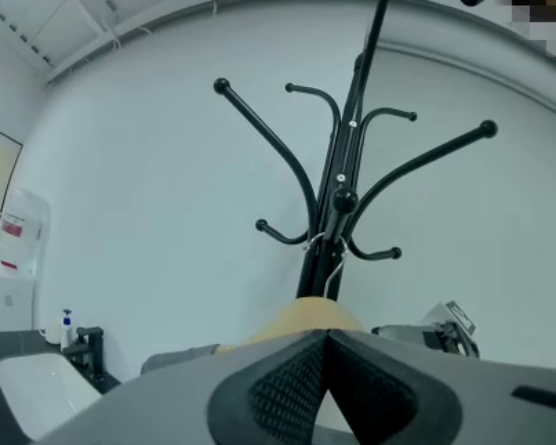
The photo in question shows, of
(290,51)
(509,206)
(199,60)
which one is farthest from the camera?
(199,60)

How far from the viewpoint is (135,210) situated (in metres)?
0.75

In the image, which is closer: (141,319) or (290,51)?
(141,319)

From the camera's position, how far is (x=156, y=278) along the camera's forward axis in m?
0.65

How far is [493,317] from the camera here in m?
0.46

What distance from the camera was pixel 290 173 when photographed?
2.001 ft

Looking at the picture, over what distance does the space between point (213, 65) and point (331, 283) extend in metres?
1.11

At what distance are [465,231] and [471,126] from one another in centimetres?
52.2

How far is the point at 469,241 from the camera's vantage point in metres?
0.56

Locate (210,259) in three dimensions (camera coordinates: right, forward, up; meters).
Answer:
(-0.199, 0.609, -0.104)

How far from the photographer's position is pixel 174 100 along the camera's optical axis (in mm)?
875

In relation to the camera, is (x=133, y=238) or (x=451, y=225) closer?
(x=451, y=225)

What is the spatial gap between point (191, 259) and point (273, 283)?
0.27 meters

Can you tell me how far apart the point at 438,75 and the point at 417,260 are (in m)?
0.98

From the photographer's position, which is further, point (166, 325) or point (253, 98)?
point (253, 98)

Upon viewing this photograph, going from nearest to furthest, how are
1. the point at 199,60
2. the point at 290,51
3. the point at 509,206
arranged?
the point at 509,206
the point at 290,51
the point at 199,60

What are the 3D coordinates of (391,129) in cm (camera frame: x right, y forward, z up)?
(45.4, 74.5, 40.0)

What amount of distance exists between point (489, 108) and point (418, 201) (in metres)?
0.72

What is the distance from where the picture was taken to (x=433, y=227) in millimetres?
610

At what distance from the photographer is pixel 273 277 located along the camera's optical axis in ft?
1.78

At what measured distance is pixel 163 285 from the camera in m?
0.63

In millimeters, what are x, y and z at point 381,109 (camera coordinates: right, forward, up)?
(186, 335, 218)

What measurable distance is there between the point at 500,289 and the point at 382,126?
817 millimetres
